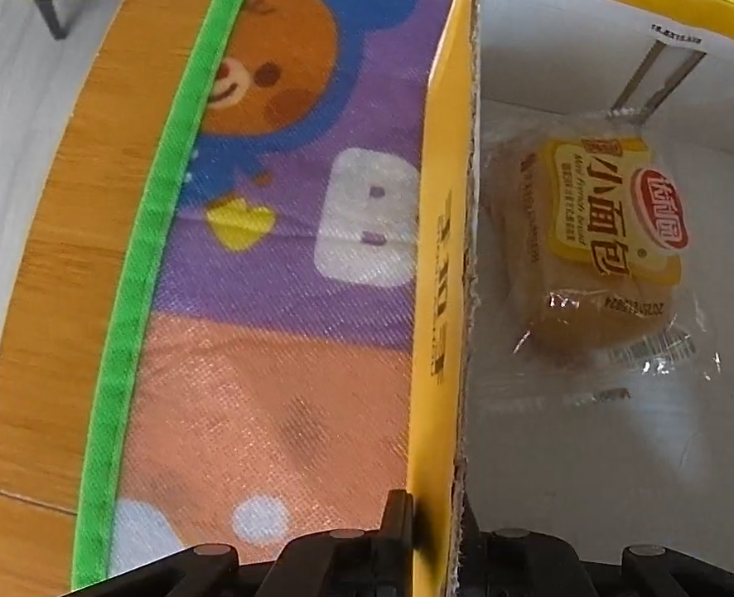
Which has more distance from the camera: the point at (664, 589) or the point at (386, 309)?
Answer:
The point at (386, 309) is further away.
Say whether the point at (562, 222) sits closer to the lens than the point at (337, 161) does.
Answer:
Yes
ok so the point at (325, 400) and the point at (219, 21), which one is further away from the camera in this shot
Answer:
I'd go with the point at (219, 21).
Does the point at (31, 315) sit beyond the 30 centimetres mark from the camera?
Answer:
No
